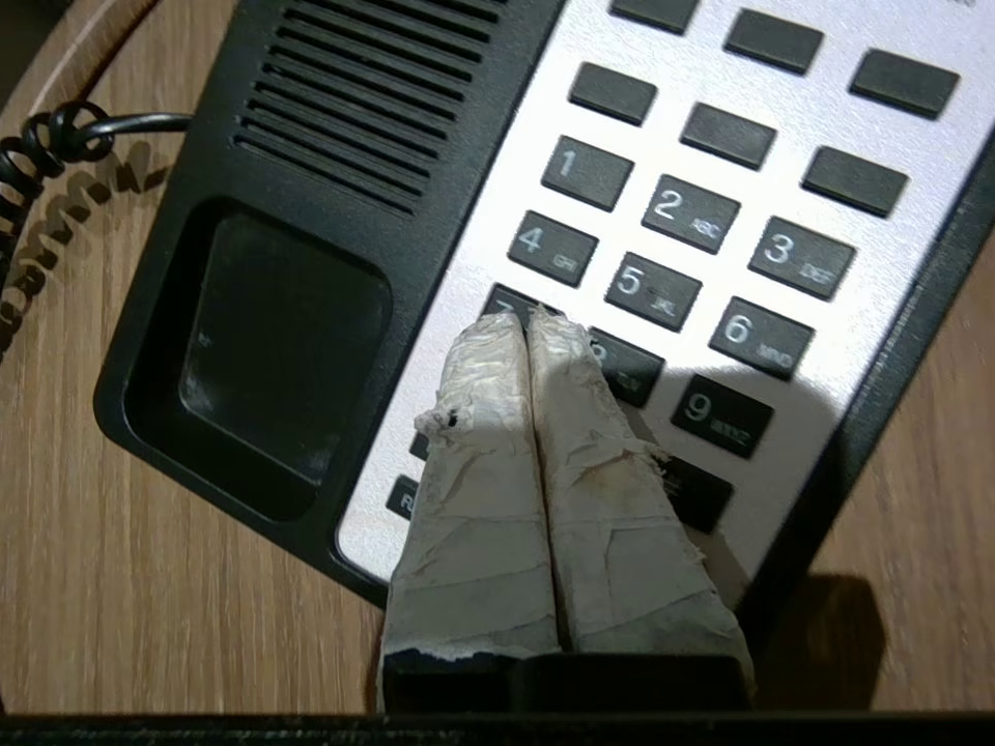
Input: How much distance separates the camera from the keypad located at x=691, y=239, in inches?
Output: I'd say 4.7 inches.
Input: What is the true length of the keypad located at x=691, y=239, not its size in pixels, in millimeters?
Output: Approximately 15 millimeters.
